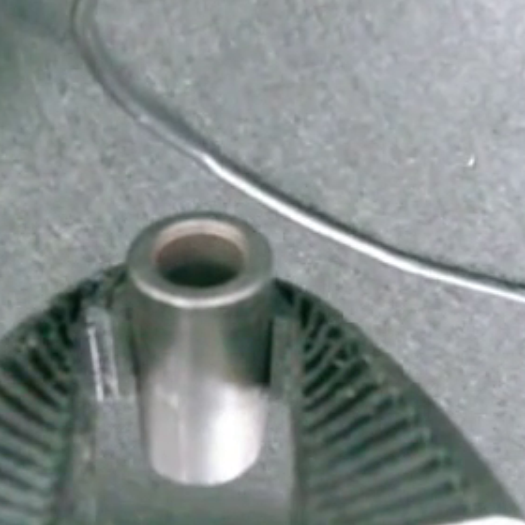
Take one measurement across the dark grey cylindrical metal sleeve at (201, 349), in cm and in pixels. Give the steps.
True size ≈ 1.9 cm
Endpoints: (134, 349), (269, 349)
Size in pixels = 269 - 134 = 135 px
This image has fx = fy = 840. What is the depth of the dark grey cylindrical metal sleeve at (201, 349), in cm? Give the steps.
Depth = focal length · true size / size in pixels = 840 · 1.9 / 135 = 11.8 cm
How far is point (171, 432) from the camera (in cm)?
12.7
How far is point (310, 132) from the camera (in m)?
0.18
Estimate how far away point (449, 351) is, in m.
0.21
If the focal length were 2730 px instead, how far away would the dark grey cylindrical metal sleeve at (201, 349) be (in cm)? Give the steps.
Depth = focal length · true size / size in pixels = 2730 · 1.9 / 135 = 38.4 cm
